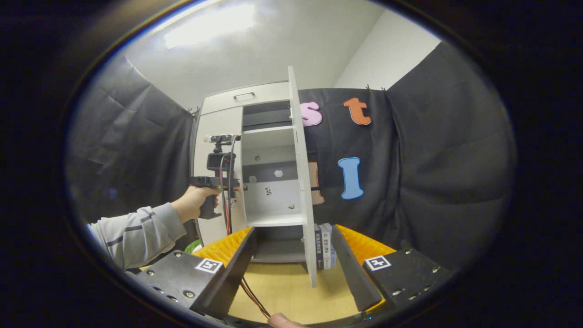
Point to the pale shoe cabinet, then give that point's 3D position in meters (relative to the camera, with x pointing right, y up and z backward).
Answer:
(268,97), at (-0.115, 0.387, -0.633)

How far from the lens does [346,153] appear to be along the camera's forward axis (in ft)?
3.20

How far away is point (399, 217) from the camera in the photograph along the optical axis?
34.01 inches

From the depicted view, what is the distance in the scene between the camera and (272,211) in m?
0.84

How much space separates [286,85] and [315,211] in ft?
2.86

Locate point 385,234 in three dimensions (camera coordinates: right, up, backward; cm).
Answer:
(76.0, -62.3, -89.3)

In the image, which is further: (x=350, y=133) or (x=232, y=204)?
(x=350, y=133)

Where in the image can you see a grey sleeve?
(137,234)

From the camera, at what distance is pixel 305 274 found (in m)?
0.52

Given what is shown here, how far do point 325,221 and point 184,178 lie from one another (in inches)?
46.26

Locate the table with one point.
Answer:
(292, 292)

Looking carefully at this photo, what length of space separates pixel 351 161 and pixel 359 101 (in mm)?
646

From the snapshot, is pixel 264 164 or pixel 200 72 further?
pixel 200 72

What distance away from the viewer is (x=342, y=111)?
104.1cm

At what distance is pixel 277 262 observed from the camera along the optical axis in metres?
0.61

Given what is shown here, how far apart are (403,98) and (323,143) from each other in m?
0.88

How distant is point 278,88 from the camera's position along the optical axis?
646mm

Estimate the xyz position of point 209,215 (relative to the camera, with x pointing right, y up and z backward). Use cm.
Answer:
(-21.9, -14.2, -32.0)

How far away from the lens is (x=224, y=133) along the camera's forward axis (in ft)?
1.95

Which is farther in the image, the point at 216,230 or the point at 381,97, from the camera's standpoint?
the point at 381,97
